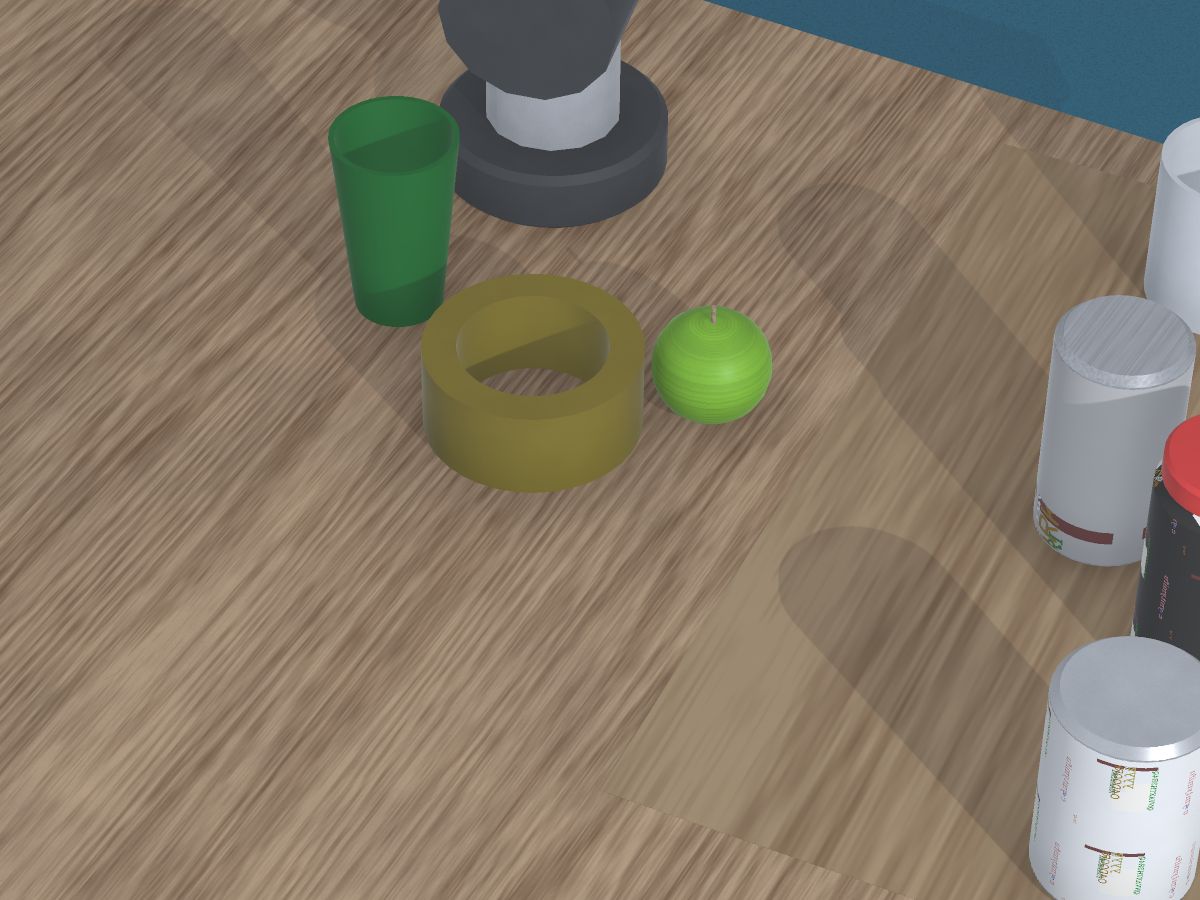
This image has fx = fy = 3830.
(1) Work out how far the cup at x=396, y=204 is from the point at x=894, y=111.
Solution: 1.1 ft
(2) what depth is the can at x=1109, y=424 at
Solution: 5.8 ft
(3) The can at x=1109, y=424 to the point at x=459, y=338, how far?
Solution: 1.1 ft
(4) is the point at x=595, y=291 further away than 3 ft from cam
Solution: yes
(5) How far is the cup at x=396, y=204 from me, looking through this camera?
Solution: 6.3 ft
